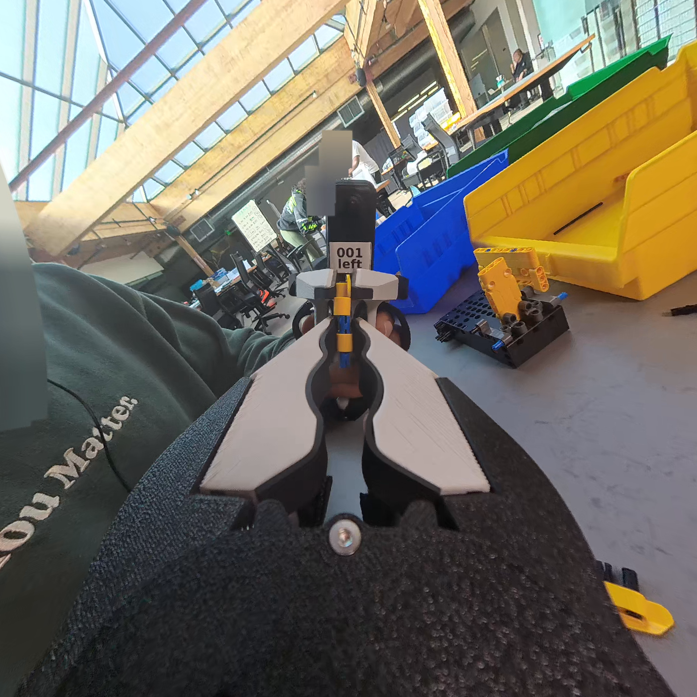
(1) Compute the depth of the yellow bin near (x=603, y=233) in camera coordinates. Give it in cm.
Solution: 31.8 cm
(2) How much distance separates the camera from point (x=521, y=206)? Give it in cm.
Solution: 36.8 cm
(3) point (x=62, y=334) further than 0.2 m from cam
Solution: Yes
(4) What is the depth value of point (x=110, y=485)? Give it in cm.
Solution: 20.7 cm
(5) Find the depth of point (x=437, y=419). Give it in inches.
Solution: 3.1 in
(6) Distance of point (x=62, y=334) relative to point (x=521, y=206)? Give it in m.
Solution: 0.514 m
